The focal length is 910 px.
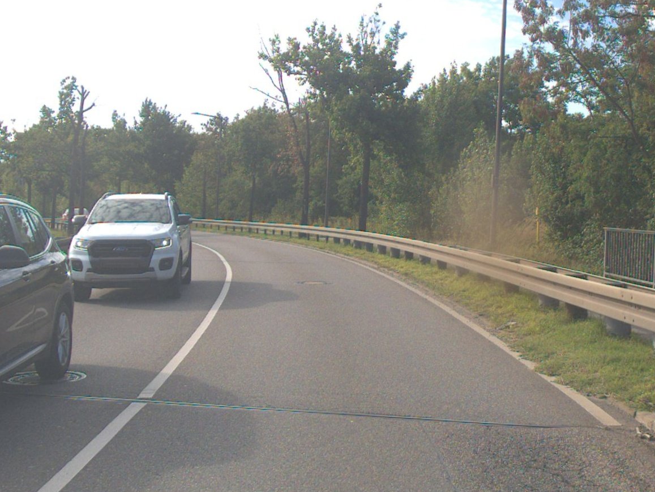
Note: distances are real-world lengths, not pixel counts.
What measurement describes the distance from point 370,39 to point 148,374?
84.8 feet

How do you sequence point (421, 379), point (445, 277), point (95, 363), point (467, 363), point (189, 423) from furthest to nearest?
point (445, 277), point (95, 363), point (467, 363), point (421, 379), point (189, 423)

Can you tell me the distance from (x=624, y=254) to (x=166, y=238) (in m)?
8.43

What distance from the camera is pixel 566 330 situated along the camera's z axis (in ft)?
32.9

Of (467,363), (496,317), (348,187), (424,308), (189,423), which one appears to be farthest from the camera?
(348,187)

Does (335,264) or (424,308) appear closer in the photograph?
(424,308)

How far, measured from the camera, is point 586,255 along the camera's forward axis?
822 inches

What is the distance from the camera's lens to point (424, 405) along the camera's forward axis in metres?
7.26

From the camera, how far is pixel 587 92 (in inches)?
871

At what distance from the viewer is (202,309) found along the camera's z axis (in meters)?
14.6

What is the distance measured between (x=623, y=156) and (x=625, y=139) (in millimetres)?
754

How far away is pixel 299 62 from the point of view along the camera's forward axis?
33416mm

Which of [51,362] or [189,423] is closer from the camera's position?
[189,423]

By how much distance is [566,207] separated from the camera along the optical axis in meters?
23.5

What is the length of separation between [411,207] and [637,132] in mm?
23790

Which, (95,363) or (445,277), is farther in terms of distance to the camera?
(445,277)

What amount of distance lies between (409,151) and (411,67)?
296 centimetres

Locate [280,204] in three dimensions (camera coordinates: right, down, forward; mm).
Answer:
(-4099, -3432, 80328)

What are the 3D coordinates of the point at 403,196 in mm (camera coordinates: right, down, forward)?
(3784, -2328, 44909)

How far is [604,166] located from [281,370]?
16.2 m

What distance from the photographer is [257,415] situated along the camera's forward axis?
6944mm

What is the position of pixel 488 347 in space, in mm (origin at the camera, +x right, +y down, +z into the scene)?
(1787, 1070, 10103)

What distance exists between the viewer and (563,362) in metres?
8.54
